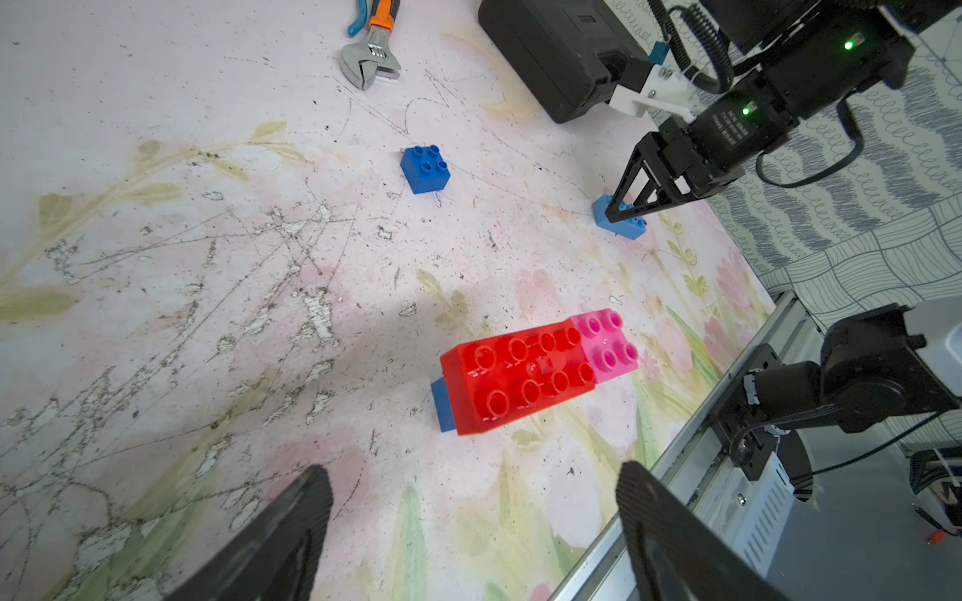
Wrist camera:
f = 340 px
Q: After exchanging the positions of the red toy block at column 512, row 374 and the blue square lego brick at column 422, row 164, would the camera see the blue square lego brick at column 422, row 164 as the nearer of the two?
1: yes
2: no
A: 1
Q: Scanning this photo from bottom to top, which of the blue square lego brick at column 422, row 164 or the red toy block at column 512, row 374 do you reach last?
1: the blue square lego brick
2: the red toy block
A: 1
